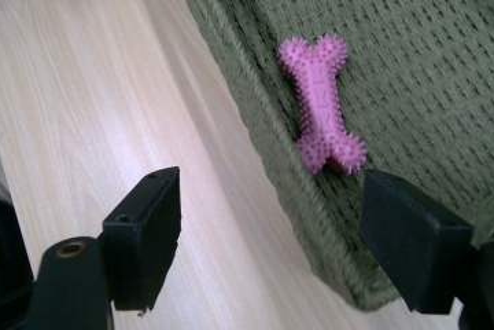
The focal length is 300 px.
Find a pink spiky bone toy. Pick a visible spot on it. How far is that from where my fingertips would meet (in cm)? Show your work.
Where the fingertips would meet: at (264, 182), depth ≈ 11.2 cm
Pink spiky bone toy: at (321, 103), depth ≈ 23.0 cm
Ahead = object depth − fingertip depth = 23.0 − 11.2 = 11.8 cm
Right of the fingertips ≈ 5.3 cm
Down from the fingertips ≈ -5.3 cm
Straight-line distance = √(ahead² + right² + down²) = √(11.8² + 5.3² + (-5.3)²) = 14.0 cm
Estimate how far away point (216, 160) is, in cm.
26.5
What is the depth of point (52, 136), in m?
0.290
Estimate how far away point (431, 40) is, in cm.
26.2
